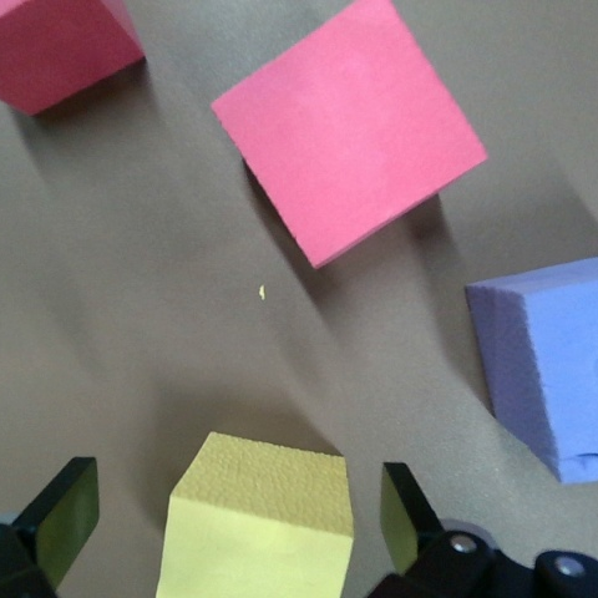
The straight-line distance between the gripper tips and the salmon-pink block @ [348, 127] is 5 in.
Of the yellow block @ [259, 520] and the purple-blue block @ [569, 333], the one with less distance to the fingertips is the yellow block.
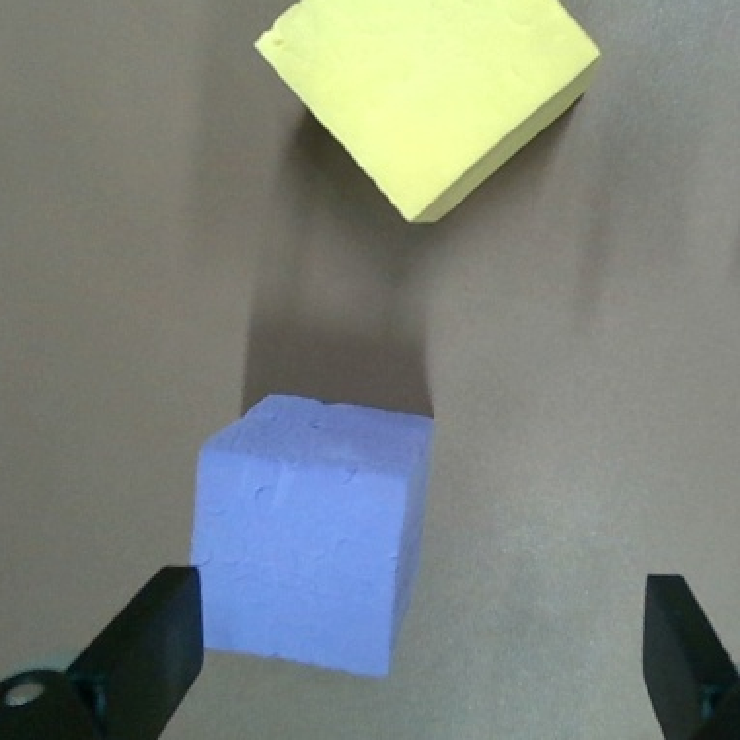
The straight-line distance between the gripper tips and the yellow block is 5 in.
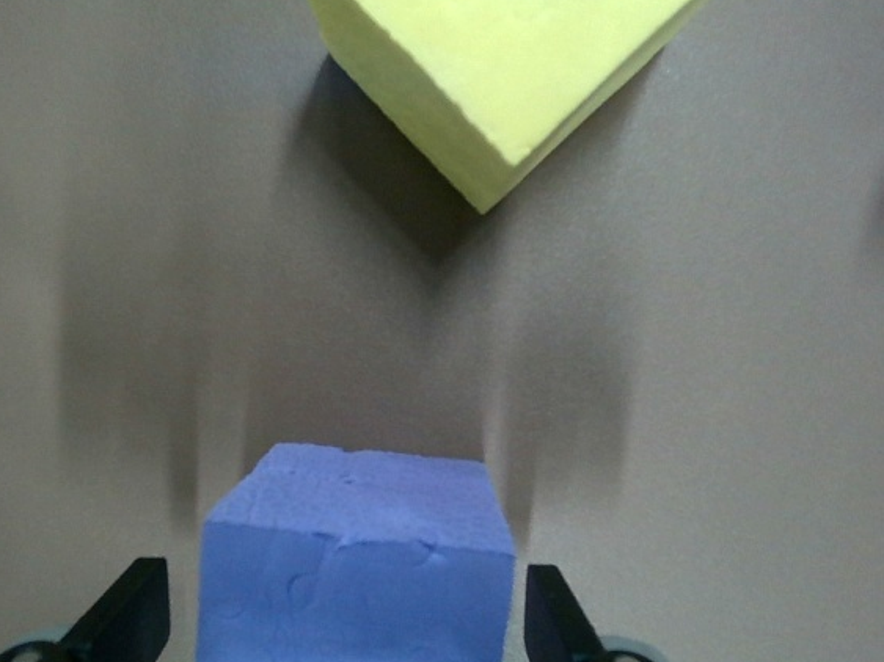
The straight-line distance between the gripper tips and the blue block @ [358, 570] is 2 in.
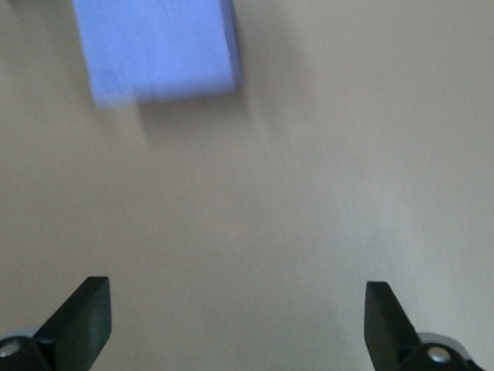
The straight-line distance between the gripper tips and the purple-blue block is 5 in.
